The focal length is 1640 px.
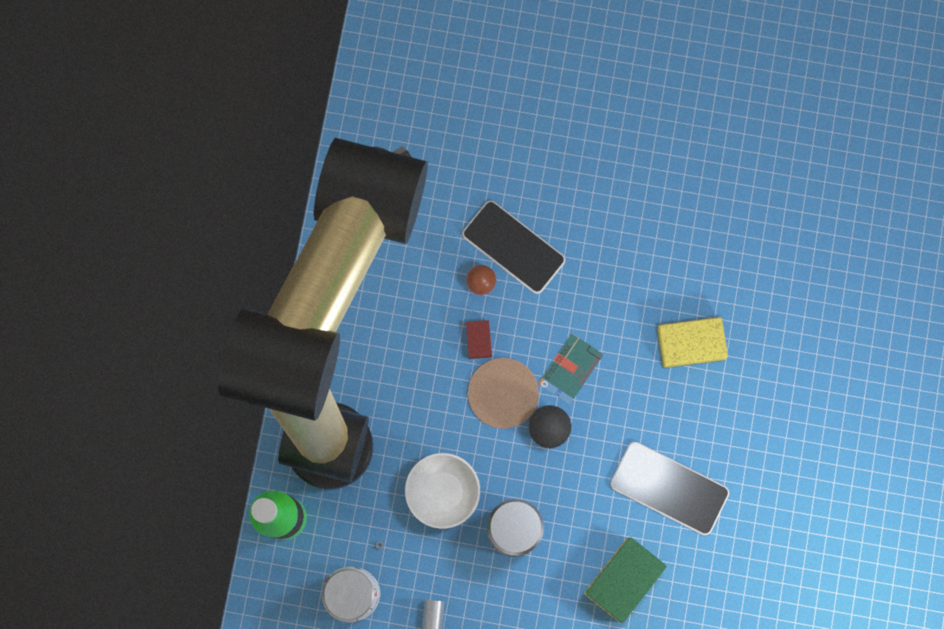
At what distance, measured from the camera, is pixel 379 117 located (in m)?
2.349

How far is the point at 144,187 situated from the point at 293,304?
4.750 feet

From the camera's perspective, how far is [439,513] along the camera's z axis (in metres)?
2.249

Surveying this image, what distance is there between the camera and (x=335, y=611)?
213.1 cm

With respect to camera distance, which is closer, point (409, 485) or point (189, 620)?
point (409, 485)

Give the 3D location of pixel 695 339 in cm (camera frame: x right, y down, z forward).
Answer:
(31.0, 3.5, 226.4)

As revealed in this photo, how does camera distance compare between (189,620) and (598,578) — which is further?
(189,620)

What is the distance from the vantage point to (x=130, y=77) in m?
3.016

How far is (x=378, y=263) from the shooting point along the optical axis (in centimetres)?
231.4

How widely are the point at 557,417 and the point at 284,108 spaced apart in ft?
3.435

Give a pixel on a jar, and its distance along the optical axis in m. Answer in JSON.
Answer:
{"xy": [351, 594], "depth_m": 2.135}

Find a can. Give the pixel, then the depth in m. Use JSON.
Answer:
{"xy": [515, 527], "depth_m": 2.143}

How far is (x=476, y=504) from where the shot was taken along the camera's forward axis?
2221 millimetres

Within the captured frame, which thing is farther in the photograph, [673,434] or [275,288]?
[275,288]

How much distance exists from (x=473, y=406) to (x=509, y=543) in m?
0.224

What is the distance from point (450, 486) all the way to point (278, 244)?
33.75 inches

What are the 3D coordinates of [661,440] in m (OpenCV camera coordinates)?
(0.263, 0.175, 2.272)

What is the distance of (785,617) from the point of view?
2231 mm

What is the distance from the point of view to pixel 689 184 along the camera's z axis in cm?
233.1
